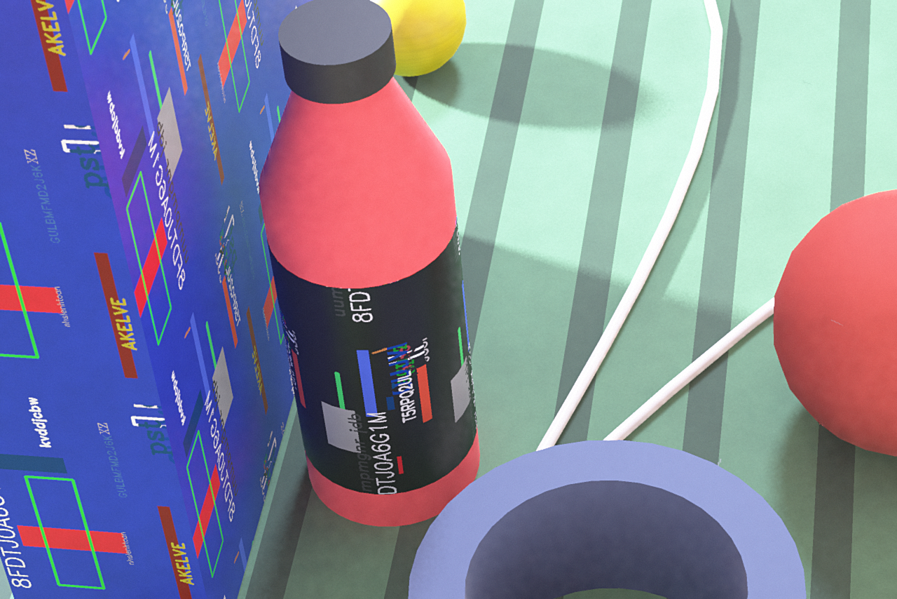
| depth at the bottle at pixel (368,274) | 0.620 m. |
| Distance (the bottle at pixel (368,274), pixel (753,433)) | 0.155 m. |
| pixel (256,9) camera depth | 0.662 m. |
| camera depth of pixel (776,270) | 0.762 m. |
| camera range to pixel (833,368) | 0.659 m. |
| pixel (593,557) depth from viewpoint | 0.660 m. |
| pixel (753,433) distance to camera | 0.709 m. |
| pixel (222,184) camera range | 0.635 m. |
